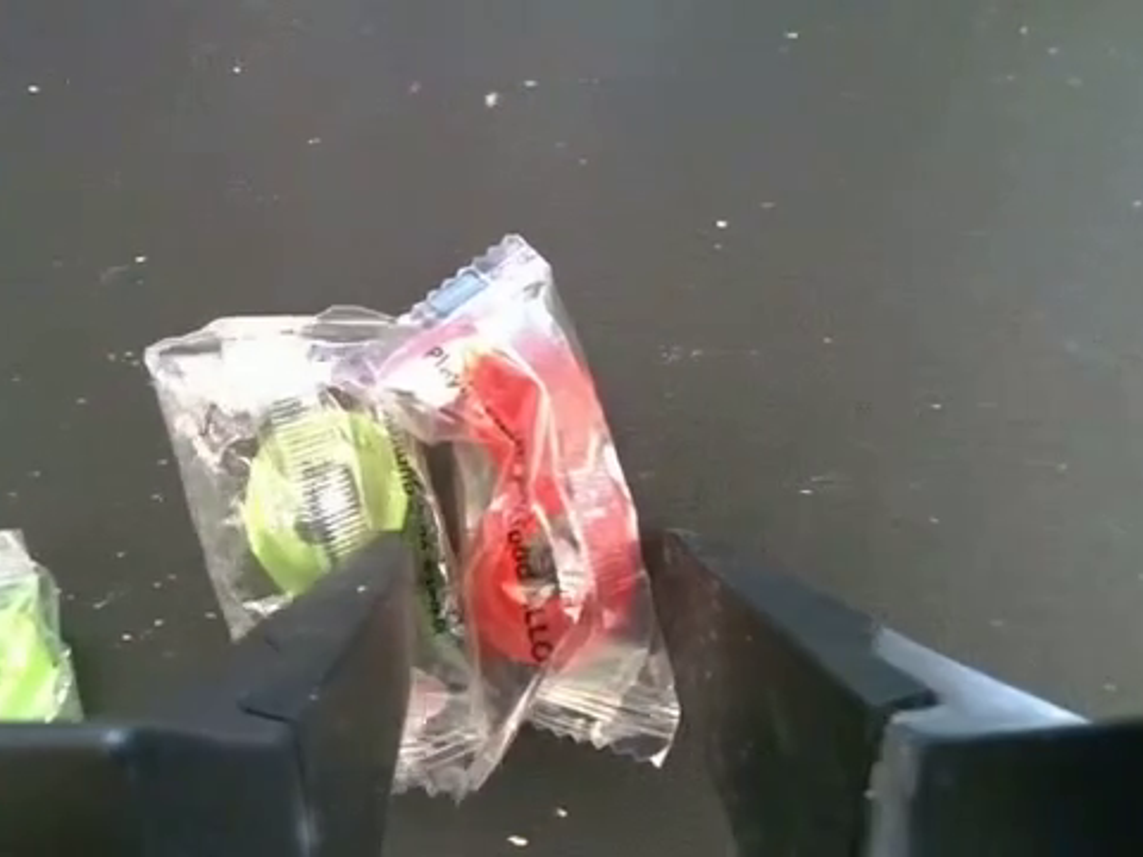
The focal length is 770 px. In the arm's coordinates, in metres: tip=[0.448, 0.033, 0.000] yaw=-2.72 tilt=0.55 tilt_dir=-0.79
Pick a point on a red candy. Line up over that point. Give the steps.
Red candy: pixel (534, 515)
Going straight down, the gripper lands at: (554, 559)
Gap right in the image: about -0.001 m
Gap up in the image: about 0.006 m
Image right, in the arm's axes = (cos(yaw), sin(yaw)) = (cos(-2.72), sin(-2.72)) = (-0.912, -0.409)
Image up, in the arm's axes = (-sin(yaw), cos(yaw)) = (0.409, -0.912)
Move = gap right * image right + gap up * image up = -0.001 * (-0.912, -0.409) + 0.006 * (0.409, -0.912) = (0.003, -0.005) m
Goal = tip + move = (0.448, 0.033) + (0.003, -0.005) = (0.451, 0.028) m
Length of the move = sqrt(0.003^2 + (-0.005)^2) = 0.006 m
Lined up already (within 0.02 m)? 0.006 < 0.02, so yes
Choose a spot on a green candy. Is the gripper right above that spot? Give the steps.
Green candy: pixel (317, 498)
Going straight down, the gripper lands at: (554, 559)
Gap right in the image: about -0.030 m
Gap up in the image: about 0.008 m
Image right, in the arm's axes = (cos(yaw), sin(yaw)) = (cos(-2.72), sin(-2.72)) = (-0.912, -0.409)
Image up, in the arm's axes = (-sin(yaw), cos(yaw)) = (0.409, -0.912)
Move = gap right * image right + gap up * image up = -0.030 * (-0.912, -0.409) + 0.008 * (0.409, -0.912) = (0.031, 0.005) m
Goal = tip + move = (0.448, 0.033) + (0.031, 0.005) = (0.479, 0.038) m
Length of the move = sqrt(0.031^2 + 0.005^2) = 0.031 m
Lined up (within 0.02 m)? 0.031 >= 0.02, so no
